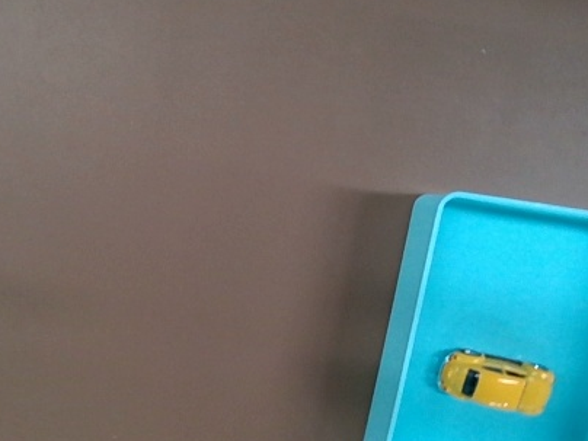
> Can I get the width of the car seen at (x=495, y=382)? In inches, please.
1.8
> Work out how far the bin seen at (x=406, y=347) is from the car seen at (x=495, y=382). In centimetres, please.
13.2
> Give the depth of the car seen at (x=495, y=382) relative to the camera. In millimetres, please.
513
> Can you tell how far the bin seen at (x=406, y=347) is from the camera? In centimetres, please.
44.1
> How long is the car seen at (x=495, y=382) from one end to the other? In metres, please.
0.104
